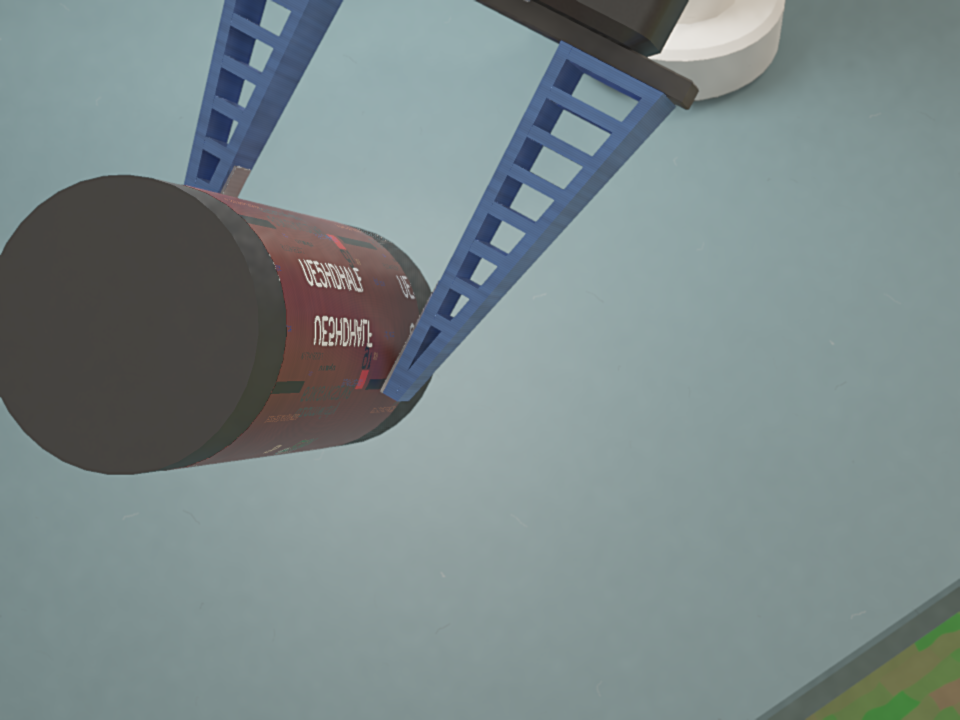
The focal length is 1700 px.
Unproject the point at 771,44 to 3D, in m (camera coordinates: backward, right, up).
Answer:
(-0.896, 0.154, 0.167)

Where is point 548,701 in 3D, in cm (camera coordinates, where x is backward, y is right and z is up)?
(-66.6, 2.7, -13.4)

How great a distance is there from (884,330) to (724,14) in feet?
0.67

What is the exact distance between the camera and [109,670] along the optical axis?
2.226 feet

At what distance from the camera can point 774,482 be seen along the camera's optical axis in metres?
0.73

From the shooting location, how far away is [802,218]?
83.7 centimetres

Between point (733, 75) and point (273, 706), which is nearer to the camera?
point (273, 706)

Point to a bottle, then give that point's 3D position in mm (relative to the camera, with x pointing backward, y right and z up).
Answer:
[197,327], at (-335, -56, 6)

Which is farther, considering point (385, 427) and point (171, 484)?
point (171, 484)

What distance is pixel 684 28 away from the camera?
0.88m

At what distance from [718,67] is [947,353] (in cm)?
20.0

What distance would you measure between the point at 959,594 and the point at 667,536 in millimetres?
123

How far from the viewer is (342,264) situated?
1.286ft

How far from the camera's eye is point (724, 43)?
871mm

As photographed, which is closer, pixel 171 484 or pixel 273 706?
pixel 273 706

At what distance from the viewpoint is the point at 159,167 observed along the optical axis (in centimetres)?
87.0

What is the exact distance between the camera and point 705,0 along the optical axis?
0.87 meters

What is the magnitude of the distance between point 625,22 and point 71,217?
13.6 centimetres
